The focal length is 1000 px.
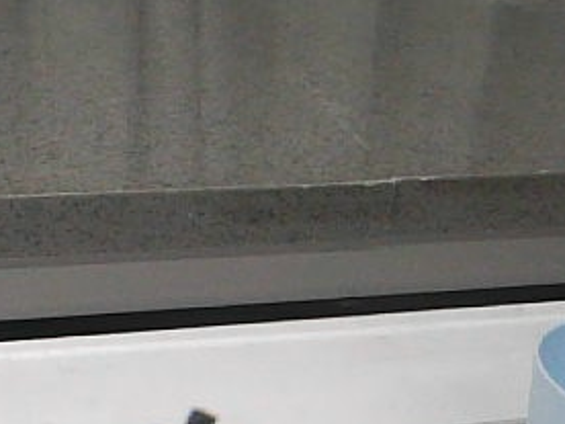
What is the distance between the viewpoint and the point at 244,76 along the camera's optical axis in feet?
2.484

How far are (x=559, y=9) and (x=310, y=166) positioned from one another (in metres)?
0.510

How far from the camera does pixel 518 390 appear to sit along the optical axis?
1.936ft

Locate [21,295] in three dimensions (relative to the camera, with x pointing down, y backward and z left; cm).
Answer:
(4.9, -57.2, 15.2)

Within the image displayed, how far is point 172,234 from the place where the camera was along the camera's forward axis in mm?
575

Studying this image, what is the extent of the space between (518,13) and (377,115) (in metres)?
0.360

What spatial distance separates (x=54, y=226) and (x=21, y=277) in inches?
1.61

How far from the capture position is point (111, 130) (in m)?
0.636

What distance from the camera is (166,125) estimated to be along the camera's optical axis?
2.138ft

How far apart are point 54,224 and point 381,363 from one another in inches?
8.23

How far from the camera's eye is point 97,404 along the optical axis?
1.754 feet

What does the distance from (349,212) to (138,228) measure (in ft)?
0.415

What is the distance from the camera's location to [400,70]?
2.620ft

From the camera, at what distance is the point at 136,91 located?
70.9 cm

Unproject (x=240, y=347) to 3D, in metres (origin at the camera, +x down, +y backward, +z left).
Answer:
(0.081, -0.599, 0.025)

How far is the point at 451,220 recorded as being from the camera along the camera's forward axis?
0.629m

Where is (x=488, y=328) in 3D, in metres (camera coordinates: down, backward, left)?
(0.074, -0.651, -0.129)
